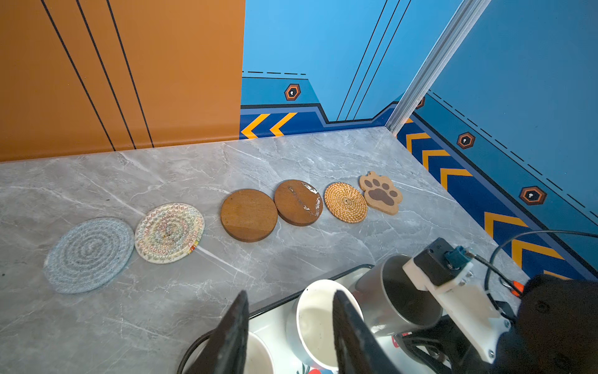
What's the z-distance of the spot at (x=491, y=63) from the camera in m? -> 0.548 m
Guess how far the spot at (x=244, y=195) is from the lens. Answer in m. -> 0.431 m
What is the depth value of the spot at (x=104, y=134) in m? -> 0.431 m
the spot at (x=198, y=70) vs the spot at (x=506, y=50), which is further away -> the spot at (x=506, y=50)
Depth estimate for the spot at (x=92, y=293), please. Answer in m. -> 0.290 m
Judging from the image, how far is the spot at (x=506, y=50) from the spot at (x=104, y=134) in m? -> 0.950 m
